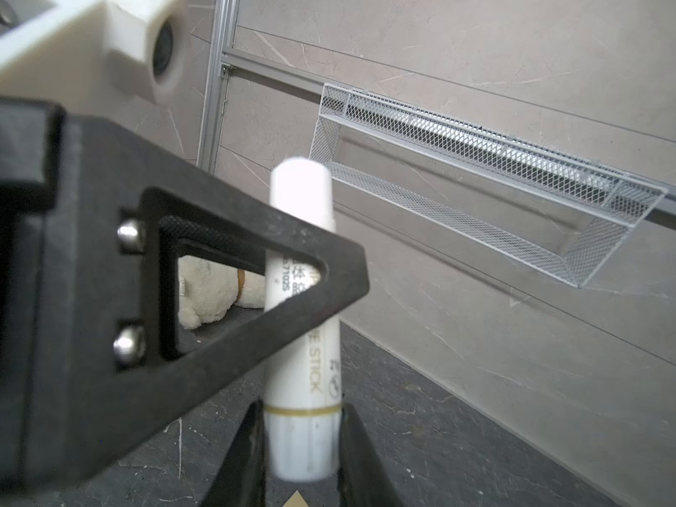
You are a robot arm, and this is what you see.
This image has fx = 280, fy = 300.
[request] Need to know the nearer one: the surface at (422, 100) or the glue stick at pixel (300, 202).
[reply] The glue stick at pixel (300, 202) is closest.
